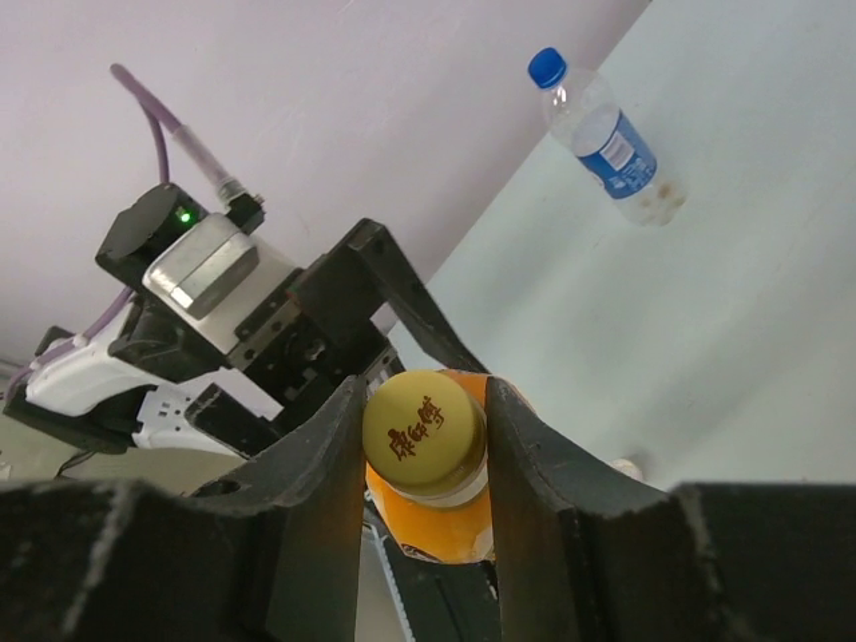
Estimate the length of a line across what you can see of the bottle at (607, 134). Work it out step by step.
True size: about 5.6 cm
Edge pixels: (576, 156), (627, 120)
Size in the image = sqrt((627 - 576)^2 + (156 - 120)^2) = 62 px
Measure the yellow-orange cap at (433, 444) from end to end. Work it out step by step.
True size: about 3.2 cm
Edge pixels: (378, 389), (467, 478)
Size in the image = sqrt((467 - 378)^2 + (478 - 389)^2) = 126 px
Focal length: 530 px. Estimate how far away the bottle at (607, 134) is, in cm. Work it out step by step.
Depth = focal length * true size / size in the image = 530 * 5.6 / 62 = 47.9 cm
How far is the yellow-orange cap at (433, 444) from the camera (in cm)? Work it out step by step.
Depth = focal length * true size / size in the image = 530 * 3.2 / 126 = 13.5 cm
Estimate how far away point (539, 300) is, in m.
0.667
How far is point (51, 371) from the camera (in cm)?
45.0
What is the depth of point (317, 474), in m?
0.079
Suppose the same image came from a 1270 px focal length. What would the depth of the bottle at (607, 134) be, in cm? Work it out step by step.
Depth = focal length * true size / size in the image = 1270 * 5.6 / 62 = 114.7 cm
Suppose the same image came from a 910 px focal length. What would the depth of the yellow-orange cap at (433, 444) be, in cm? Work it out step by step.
Depth = focal length * true size / size in the image = 910 * 3.2 / 126 = 23.1 cm
